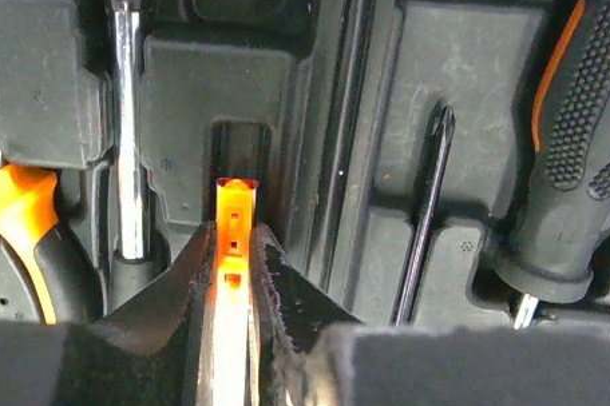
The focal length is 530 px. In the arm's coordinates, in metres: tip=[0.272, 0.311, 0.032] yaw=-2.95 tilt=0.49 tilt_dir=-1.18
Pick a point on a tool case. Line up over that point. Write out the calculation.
Tool case: at (301, 88)
Spot straight below the gripper: (235, 229)
Error right in the image ≈ 0.018 m
Error up in the image ≈ 0.044 m
Image right, in the arm's axes = (cos(yaw), sin(yaw)) = (cos(-2.95), sin(-2.95)) = (-0.982, -0.190)
Image up, in the arm's axes = (-sin(yaw), cos(yaw)) = (0.190, -0.982)
Move = error right × image right + error up × image up = 0.018 × (-0.982, -0.190) + 0.044 × (0.190, -0.982) = (-0.009, -0.047) m
Goal = tip + move = (0.272, 0.311) + (-0.009, -0.047) = (0.263, 0.264) m
Length of the move = √((-0.009)² + (-0.047)²) = 0.048 m
Lined up before moving (within 0.02 m)? 0.048 ≥ 0.02, so no
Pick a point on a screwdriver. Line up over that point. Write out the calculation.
Screwdriver: at (595, 112)
Spot straight below the gripper: (235, 229)
Error right in the image ≈ 0.084 m
Error up in the image ≈ 0.041 m
Image right, in the arm's axes = (cos(yaw), sin(yaw)) = (cos(-2.95), sin(-2.95)) = (-0.982, -0.190)
Image up, in the arm's axes = (-sin(yaw), cos(yaw)) = (0.190, -0.982)
Move = error right × image right + error up × image up = 0.084 × (-0.982, -0.190) + 0.041 × (0.190, -0.982) = (-0.075, -0.056) m
Goal = tip + move = (0.272, 0.311) + (-0.075, -0.056) = (0.197, 0.255) m
Length of the move = √((-0.075)² + (-0.056)²) = 0.094 m
Lined up before moving (within 0.02 m)? 0.094 ≥ 0.02, so no
